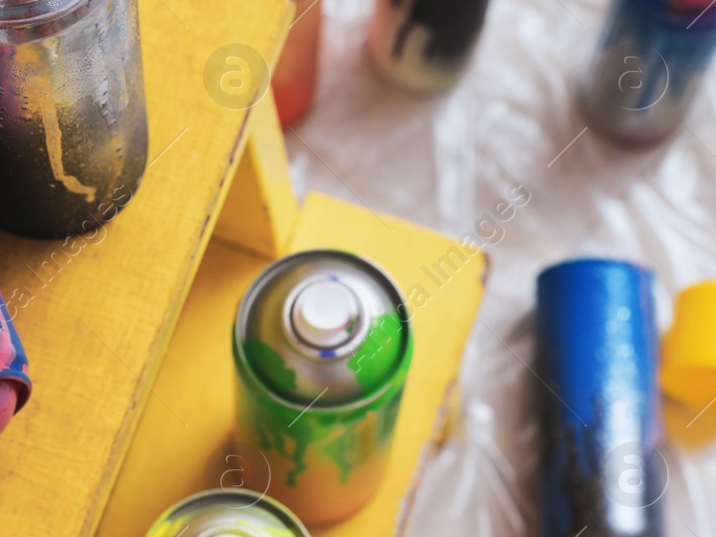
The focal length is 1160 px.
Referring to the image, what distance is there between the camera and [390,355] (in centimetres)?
57

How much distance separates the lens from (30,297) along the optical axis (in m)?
0.53

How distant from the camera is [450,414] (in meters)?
0.88

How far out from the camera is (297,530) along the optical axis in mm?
548

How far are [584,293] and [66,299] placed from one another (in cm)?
43

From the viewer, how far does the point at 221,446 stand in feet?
2.27

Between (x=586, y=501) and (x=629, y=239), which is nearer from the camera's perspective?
(x=586, y=501)

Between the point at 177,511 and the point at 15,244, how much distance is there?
0.14 meters

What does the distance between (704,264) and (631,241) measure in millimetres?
65

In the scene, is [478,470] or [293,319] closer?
[293,319]

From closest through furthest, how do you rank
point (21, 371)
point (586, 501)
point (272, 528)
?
point (21, 371) → point (272, 528) → point (586, 501)

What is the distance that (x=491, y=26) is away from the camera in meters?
1.05

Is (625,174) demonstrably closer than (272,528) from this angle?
No

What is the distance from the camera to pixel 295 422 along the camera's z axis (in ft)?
1.90

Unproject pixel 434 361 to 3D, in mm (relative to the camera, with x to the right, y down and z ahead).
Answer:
(50, 60, 748)

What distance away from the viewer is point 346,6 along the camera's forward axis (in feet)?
3.46

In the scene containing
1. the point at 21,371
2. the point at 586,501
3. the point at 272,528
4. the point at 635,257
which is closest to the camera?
the point at 21,371

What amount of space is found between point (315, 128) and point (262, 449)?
44cm

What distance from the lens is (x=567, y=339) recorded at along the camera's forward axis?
844mm

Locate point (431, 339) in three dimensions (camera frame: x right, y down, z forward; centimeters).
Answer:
(5, 5, 75)

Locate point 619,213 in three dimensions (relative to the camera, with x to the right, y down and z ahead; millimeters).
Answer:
(226, -47, 987)

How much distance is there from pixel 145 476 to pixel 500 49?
54cm

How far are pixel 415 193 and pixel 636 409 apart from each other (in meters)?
0.28
